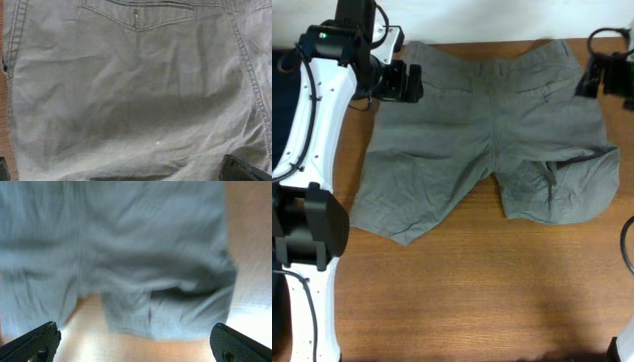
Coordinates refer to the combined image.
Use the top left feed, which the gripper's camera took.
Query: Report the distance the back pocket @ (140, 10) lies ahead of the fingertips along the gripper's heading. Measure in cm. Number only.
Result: 20.1
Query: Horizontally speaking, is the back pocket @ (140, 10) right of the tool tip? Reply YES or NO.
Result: YES
